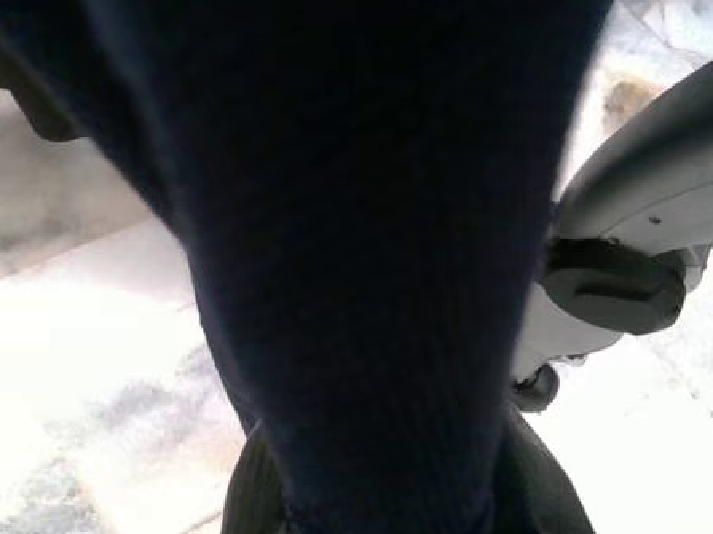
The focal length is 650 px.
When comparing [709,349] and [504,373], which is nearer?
[504,373]

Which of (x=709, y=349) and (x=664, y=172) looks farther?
(x=709, y=349)

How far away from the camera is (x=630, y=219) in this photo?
0.323 m

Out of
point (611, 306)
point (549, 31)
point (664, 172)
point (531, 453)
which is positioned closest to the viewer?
point (549, 31)

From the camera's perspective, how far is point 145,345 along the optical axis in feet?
2.377

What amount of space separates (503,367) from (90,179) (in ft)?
2.621

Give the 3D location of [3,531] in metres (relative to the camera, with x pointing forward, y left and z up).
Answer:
(0.654, 0.369, -0.278)

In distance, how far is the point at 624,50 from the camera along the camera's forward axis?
0.962 meters

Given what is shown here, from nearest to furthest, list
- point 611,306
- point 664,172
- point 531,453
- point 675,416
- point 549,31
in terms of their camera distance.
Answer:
point 549,31 < point 531,453 < point 664,172 < point 611,306 < point 675,416

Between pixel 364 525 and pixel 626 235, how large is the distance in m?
0.305

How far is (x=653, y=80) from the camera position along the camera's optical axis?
953 millimetres

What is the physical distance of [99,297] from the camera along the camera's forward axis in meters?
0.736

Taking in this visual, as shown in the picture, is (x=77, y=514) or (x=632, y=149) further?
(x=77, y=514)

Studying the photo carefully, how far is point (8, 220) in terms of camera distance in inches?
29.74

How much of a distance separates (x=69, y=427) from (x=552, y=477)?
28.26 inches

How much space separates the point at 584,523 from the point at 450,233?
38 millimetres

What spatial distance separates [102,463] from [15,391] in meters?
0.130

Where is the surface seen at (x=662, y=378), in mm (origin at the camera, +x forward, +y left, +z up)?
(779, -355, -130)

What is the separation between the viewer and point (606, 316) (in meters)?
0.360

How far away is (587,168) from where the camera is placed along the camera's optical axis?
0.348 m

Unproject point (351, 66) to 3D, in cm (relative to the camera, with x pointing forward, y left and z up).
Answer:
(5.2, 0.0, 1.6)

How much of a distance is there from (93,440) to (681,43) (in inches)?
37.93

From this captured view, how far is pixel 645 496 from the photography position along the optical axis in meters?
0.736
